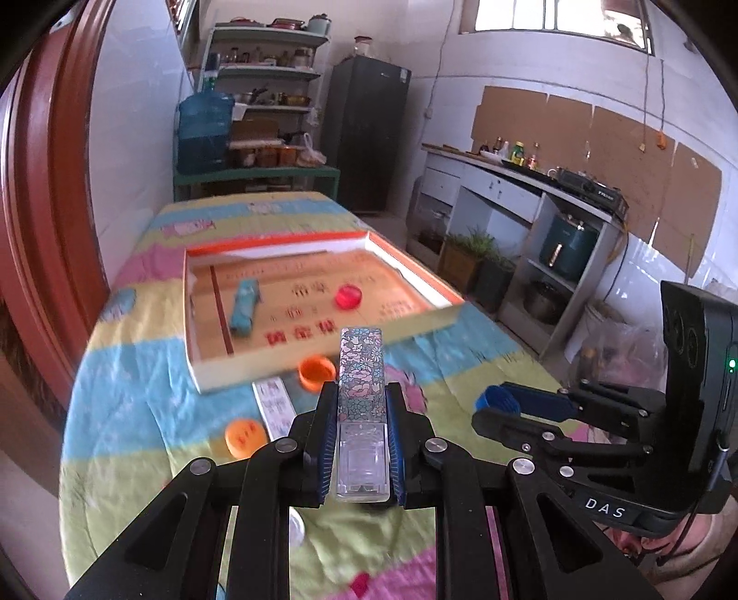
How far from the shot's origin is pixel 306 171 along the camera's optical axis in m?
1.21

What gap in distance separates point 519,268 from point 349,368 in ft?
4.42

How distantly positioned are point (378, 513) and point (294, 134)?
2516 millimetres

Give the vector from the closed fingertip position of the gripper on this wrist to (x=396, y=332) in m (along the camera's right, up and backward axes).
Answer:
(0.034, 0.019, -0.156)

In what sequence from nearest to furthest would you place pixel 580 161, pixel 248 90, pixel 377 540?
pixel 377 540 → pixel 580 161 → pixel 248 90

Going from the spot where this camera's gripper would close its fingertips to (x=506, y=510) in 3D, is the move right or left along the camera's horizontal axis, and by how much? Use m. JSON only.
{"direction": "right", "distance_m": 0.040}

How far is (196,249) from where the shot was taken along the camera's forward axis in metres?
0.33

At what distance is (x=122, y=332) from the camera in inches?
8.80

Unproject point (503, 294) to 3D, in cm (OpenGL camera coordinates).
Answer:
(71.6, 11.4, -133.5)

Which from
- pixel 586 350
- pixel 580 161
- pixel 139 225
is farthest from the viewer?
pixel 580 161

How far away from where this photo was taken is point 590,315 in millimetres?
1031

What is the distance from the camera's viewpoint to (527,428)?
0.410 ft

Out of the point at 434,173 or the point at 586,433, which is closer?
the point at 586,433

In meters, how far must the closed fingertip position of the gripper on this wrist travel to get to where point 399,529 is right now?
0.10

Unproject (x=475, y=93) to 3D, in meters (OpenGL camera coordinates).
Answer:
(0.852, 1.701, -1.542)

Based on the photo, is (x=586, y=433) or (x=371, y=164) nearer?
(x=586, y=433)

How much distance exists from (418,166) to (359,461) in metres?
2.60

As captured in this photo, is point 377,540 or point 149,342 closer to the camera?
point 377,540

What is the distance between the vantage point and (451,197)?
1469 millimetres

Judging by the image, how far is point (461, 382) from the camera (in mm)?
261

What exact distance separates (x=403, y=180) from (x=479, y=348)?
8.170 ft

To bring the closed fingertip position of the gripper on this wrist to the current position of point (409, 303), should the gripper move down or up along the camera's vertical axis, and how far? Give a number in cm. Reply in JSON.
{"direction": "up", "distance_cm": 5.2}

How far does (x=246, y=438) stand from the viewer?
169mm

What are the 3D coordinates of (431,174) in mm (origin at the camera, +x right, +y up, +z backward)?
(412, 864, -1547)

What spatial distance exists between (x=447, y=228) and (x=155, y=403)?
63.48 inches

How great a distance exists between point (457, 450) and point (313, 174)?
4.596ft

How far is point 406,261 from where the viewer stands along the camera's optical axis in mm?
405
